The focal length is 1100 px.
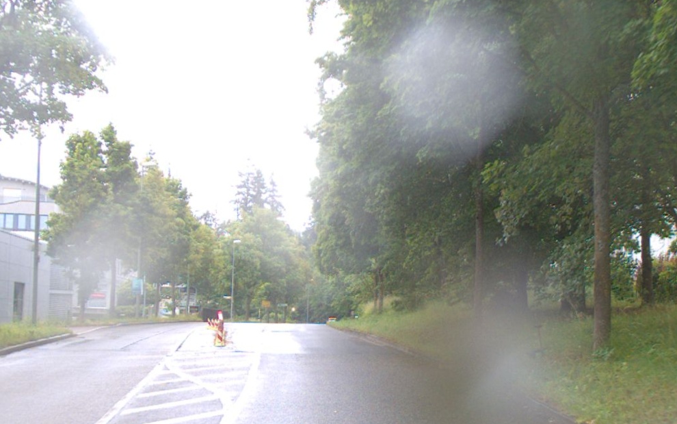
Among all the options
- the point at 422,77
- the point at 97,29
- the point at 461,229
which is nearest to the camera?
the point at 422,77

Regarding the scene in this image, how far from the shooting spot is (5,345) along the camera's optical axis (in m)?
24.8

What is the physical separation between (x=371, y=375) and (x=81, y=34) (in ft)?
32.3

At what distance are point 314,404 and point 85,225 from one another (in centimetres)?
3735

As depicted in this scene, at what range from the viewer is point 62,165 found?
2267 inches

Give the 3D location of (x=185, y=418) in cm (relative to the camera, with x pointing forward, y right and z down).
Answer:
(1209, -168, 215)

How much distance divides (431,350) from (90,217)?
93.1 ft

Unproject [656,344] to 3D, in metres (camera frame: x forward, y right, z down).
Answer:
(17.40, 5.09, 2.01)

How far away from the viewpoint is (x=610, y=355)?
55.8 ft

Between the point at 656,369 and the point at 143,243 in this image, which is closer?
the point at 656,369

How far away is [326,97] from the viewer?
40.1m

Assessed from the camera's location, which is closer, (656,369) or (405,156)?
(656,369)

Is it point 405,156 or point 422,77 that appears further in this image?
point 405,156

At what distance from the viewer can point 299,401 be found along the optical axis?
1409 centimetres

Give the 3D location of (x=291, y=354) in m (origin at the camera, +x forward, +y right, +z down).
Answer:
(24.68, -1.05, 3.03)

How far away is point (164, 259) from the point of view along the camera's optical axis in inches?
2891

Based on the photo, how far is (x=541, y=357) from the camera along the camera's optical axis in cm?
1825

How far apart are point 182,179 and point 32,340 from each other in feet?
158

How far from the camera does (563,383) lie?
14474mm

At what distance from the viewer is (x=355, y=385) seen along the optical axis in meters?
16.0

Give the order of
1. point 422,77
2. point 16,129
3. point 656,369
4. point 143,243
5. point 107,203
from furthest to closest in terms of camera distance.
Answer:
point 143,243, point 107,203, point 16,129, point 422,77, point 656,369

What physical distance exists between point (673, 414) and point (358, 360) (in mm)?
11684

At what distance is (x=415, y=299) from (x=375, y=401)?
112 ft
